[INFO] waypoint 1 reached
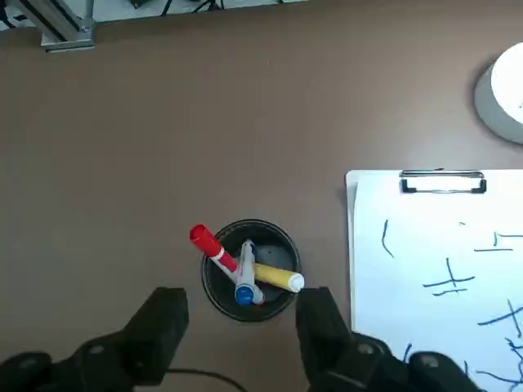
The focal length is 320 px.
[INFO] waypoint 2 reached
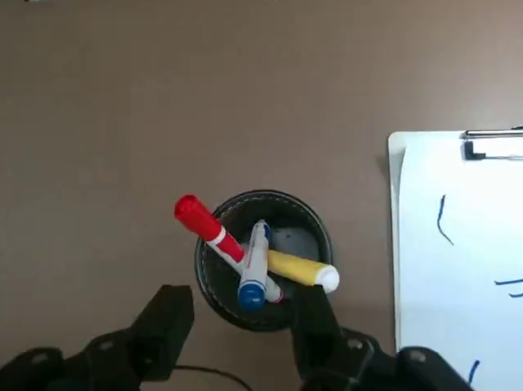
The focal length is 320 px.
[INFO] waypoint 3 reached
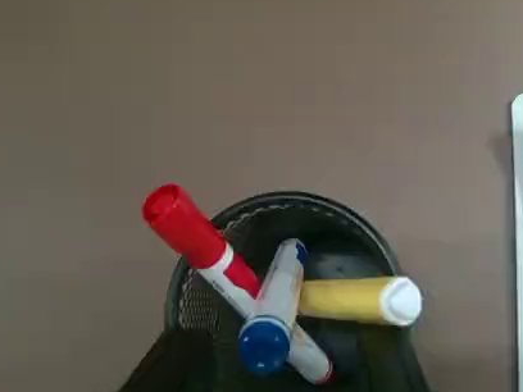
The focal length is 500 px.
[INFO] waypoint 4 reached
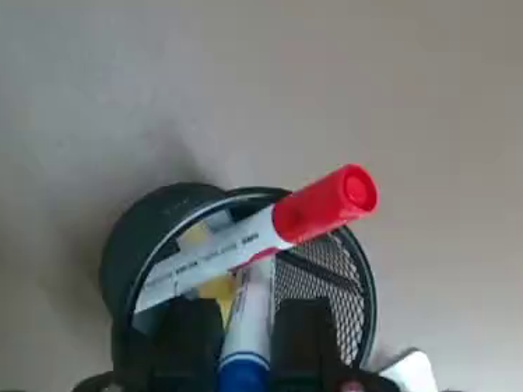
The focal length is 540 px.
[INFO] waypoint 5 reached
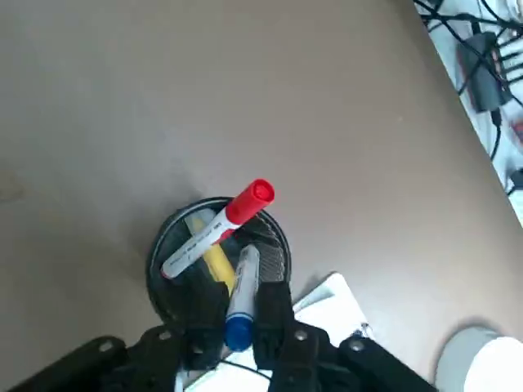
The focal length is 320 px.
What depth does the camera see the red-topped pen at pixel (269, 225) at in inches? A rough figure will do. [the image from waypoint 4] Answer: 6
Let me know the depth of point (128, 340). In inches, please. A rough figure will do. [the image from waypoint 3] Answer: 12
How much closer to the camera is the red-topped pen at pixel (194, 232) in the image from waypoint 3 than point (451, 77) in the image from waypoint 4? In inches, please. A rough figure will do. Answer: 6
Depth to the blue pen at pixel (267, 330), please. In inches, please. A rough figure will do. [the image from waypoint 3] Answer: 6
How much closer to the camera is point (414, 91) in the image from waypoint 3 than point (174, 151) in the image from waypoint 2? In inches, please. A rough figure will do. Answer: 2
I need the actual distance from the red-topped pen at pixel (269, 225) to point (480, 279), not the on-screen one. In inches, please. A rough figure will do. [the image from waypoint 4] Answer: 9
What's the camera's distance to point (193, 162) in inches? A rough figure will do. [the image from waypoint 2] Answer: 13
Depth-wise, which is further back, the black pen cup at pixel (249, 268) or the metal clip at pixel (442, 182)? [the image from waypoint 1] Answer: metal clip
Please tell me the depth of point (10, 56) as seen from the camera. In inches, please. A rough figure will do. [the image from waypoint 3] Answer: 14
